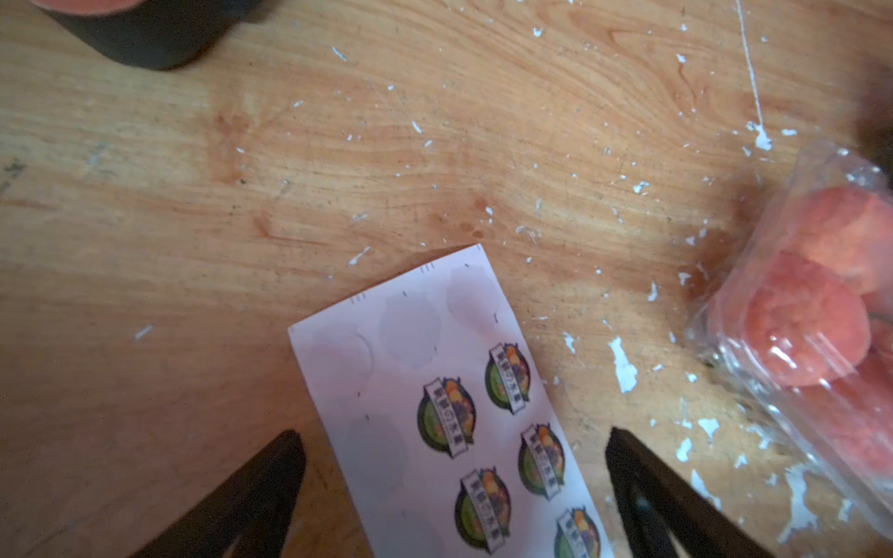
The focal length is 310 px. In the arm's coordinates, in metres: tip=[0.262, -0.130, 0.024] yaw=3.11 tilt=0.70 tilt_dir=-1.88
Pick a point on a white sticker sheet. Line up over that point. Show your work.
White sticker sheet: at (424, 368)
Spot straight below the gripper: (444, 435)
Offset right in the picture ~ -0.007 m
Offset up in the picture ~ 0.021 m
Picture right, in the arm's axes = (cos(yaw), sin(yaw)) = (cos(3.11), sin(3.11)) = (-1.000, 0.032)
Picture up, in the arm's axes = (-sin(yaw), cos(yaw)) = (-0.032, -1.000)
Move = offset right * picture right + offset up * picture up = -0.007 * (-1.000, 0.032) + 0.021 * (-0.032, -1.000) = (0.006, -0.021) m
Target = tip + move = (0.262, -0.130) + (0.006, -0.021) = (0.268, -0.151) m
Length of the move = sqrt(0.006**2 + (-0.021)**2) = 0.022 m
Lined up already (within 0.02 m)? 0.022 >= 0.02, so no
